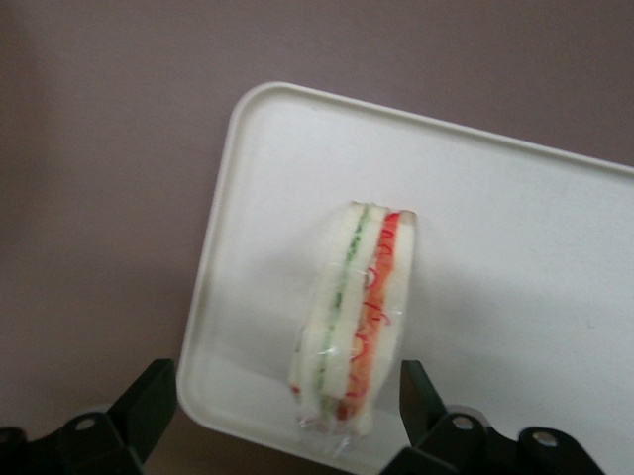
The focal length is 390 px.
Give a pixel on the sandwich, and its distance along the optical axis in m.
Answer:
(355,317), 0.209 m

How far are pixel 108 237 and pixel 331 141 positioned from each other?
191mm

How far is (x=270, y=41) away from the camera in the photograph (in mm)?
268

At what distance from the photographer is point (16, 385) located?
1.079 feet

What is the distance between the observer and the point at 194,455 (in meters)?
0.317

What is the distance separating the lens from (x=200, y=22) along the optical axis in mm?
273

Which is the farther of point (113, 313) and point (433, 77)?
point (113, 313)

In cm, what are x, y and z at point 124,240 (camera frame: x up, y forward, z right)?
(0.1, 30.1, -15.4)

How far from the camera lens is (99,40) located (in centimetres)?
28.3

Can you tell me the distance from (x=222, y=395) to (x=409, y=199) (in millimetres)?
209

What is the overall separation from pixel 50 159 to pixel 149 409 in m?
0.263

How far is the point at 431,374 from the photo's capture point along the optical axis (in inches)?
11.12

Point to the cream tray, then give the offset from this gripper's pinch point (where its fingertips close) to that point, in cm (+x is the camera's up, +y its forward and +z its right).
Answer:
(515, 257), offset (4.2, 10.2, 14.8)

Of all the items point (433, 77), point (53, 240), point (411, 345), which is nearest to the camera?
point (433, 77)

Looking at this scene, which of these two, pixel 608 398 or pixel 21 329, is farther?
pixel 21 329

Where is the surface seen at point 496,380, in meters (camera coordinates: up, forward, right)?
(-0.100, 0.277, 0.129)

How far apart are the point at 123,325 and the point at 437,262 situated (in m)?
0.251

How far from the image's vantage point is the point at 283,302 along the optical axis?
0.948 feet

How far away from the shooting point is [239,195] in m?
0.284
